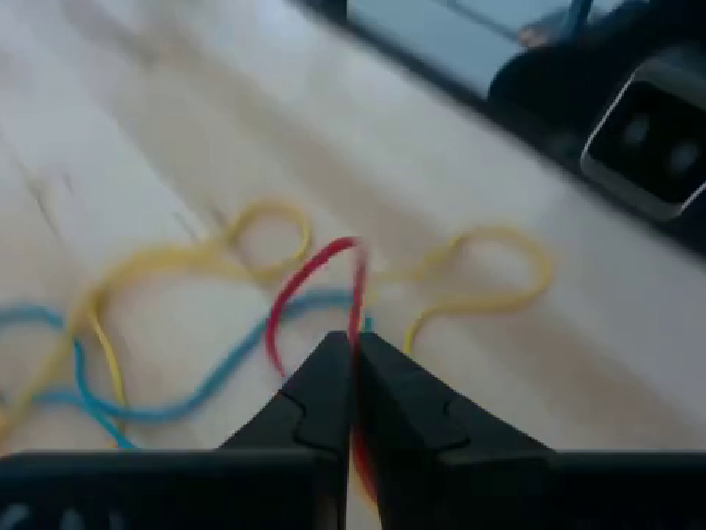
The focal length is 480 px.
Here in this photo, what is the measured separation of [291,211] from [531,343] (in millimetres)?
99

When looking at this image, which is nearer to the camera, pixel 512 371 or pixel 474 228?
pixel 512 371

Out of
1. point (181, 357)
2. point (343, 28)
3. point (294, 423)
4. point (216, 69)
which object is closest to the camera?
point (294, 423)

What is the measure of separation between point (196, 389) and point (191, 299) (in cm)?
3.3

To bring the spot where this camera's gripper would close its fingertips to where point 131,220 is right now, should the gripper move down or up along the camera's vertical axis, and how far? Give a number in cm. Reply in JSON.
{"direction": "up", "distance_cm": 3.8}

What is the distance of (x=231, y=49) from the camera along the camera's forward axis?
25.6cm

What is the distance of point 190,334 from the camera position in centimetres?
15.1

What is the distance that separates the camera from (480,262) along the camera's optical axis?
0.183m

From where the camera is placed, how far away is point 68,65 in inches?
9.20

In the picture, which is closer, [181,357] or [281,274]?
[181,357]

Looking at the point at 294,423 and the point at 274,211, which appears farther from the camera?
the point at 274,211

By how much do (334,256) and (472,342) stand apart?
0.186 ft

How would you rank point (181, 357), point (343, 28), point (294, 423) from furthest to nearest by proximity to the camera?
point (343, 28) > point (181, 357) > point (294, 423)

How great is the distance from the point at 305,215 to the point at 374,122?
69 mm

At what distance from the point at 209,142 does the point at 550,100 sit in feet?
0.554

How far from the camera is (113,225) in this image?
0.572 ft

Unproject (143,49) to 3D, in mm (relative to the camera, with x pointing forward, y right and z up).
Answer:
(248, -114, 117)

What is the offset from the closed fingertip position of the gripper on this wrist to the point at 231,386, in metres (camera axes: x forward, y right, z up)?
(0.032, -0.037, -0.017)

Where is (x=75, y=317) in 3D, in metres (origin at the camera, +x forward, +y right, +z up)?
(0.150, -0.092, -0.017)

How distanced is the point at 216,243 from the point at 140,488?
0.484 feet

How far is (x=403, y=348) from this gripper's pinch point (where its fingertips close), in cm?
5.1

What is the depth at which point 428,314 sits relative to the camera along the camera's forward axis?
166 mm

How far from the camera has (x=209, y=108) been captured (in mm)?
223

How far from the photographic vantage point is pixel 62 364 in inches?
5.50

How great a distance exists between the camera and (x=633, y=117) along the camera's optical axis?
0.183 metres

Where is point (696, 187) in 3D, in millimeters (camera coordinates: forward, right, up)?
(178, 120, 27)

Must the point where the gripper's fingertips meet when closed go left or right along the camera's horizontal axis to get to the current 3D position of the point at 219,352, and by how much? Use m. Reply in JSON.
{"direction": "left", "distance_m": 0.043}
